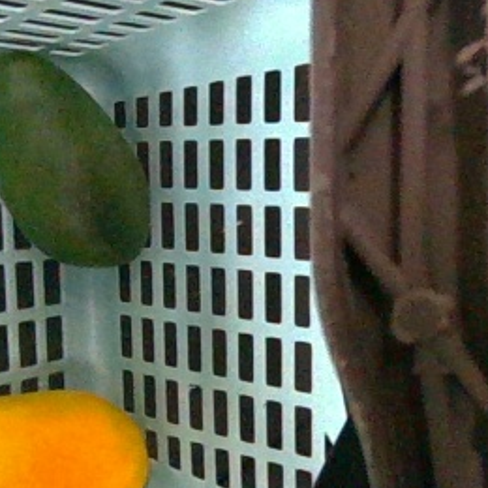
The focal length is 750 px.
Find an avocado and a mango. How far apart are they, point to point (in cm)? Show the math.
Avocado: at (64, 156), depth ~ 30.4 cm
Mango: at (0, 475), depth ~ 29.8 cm
Offset in the image plane ~ 13.0 cm
Depth offset = 30.4 - 29.8 = 0.6 cm
Straight-line distance = sqrt(offset in the image plane**2 + depth offset**2) = sqrt(13.0**2 + 0.6**2) = 13.0 cm
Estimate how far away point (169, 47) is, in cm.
30.7
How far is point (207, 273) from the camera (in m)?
0.322
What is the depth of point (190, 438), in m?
0.346
